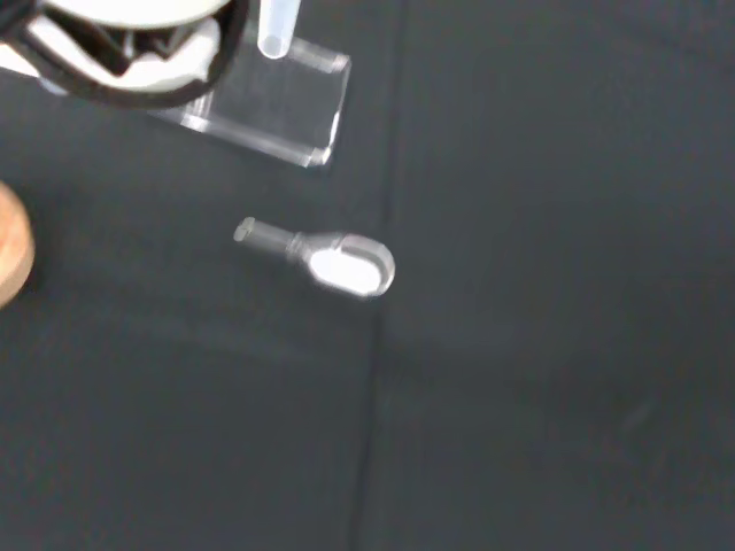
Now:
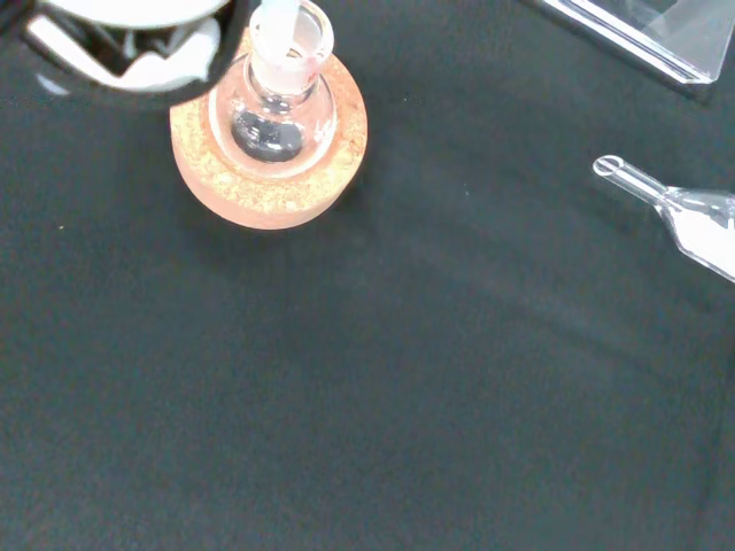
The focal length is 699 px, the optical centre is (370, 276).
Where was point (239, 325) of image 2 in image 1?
out of view
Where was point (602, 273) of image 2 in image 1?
[257, 310]
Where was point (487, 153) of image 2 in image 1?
[149, 235]
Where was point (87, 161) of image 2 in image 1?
out of view
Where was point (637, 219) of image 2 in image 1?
[282, 266]
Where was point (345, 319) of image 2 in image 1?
[34, 381]
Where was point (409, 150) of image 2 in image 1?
[81, 243]
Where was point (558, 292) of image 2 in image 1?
[221, 329]
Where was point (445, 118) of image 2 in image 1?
[109, 215]
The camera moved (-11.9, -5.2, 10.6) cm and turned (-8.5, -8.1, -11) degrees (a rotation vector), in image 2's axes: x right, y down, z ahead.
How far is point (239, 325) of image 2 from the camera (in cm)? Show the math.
Same point in image 1: out of view, so can't triangulate
Depth ≈ 29.3 cm
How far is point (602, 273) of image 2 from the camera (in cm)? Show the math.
Same point in image 1: (257, 310)
Lens distortion: small
Without the rotation = (257, 310) rotated by (8.5, 8.1, 11) degrees = (362, 194)
Parallax in x = 362 - 602 = -240 px
Pixels from centre = 362 - 370 = -8 px
Depth = (focal length × move right - pixels from centre × move ahead) / parallax = (699 × (-11.9) - (-8) × 10.6) / (-240) = (-8318.1 - (-84.8)) / (-240) = -8233.3 / (-240) = 34.3 cm
